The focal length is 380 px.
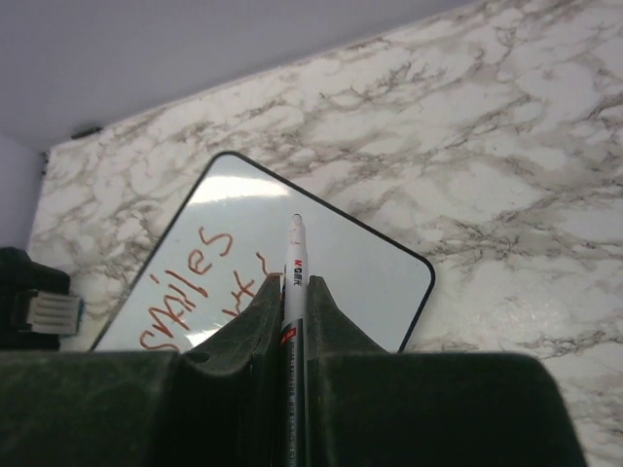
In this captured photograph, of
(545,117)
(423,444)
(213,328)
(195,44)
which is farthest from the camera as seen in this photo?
(195,44)

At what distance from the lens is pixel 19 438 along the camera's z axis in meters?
0.030

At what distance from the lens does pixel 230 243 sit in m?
0.429

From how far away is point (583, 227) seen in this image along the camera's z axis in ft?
1.409

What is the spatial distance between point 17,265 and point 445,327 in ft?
2.096

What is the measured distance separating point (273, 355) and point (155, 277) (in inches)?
14.85

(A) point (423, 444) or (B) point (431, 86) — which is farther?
(B) point (431, 86)

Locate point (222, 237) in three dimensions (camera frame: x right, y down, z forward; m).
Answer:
(-0.103, 0.003, 0.429)

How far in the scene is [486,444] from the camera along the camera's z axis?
31 mm

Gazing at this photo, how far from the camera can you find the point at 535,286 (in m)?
0.427

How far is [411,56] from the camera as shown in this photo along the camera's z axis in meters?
0.591

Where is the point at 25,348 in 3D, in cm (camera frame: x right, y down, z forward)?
(-44.6, 17.5, 58.4)

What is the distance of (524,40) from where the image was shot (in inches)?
20.95

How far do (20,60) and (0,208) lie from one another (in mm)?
320

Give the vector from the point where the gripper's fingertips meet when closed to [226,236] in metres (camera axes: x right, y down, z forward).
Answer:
(-0.092, -0.018, 0.280)

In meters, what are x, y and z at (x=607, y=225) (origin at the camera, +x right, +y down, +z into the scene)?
(0.328, -0.012, 0.421)

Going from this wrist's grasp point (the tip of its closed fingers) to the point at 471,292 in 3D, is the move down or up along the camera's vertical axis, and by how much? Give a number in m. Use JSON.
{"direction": "down", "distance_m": 0.047}

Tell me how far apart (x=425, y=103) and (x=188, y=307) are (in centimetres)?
42.8

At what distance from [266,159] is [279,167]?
0.033 m

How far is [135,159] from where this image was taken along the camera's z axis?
0.743m

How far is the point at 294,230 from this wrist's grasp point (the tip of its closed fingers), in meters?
0.036

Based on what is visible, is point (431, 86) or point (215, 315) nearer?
point (215, 315)

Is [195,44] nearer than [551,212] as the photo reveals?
No

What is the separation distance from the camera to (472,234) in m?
0.470

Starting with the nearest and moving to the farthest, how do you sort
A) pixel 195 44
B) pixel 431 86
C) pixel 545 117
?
pixel 545 117 → pixel 431 86 → pixel 195 44

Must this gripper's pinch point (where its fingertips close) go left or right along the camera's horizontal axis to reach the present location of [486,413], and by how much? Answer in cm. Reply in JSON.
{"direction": "right", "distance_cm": 2.1}

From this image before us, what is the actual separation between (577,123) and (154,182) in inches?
26.23
